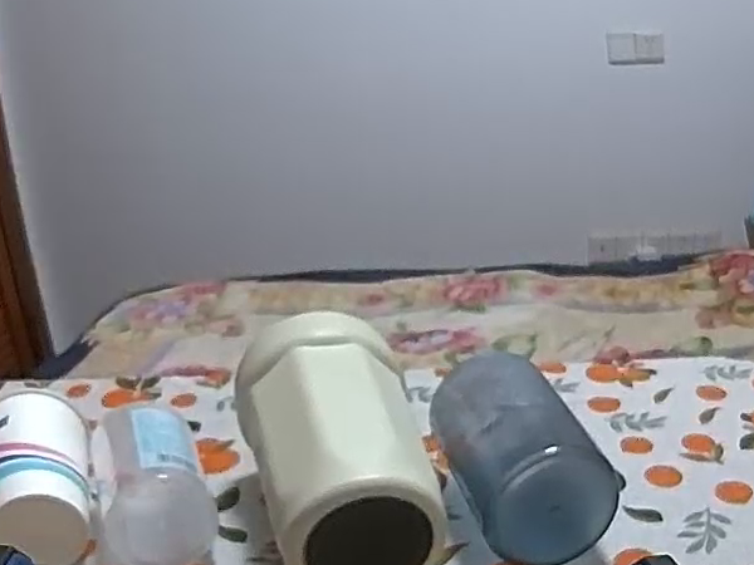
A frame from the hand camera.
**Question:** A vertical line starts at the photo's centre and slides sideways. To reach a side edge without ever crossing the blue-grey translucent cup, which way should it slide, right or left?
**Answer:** left

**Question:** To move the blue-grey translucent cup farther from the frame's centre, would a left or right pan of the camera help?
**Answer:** left

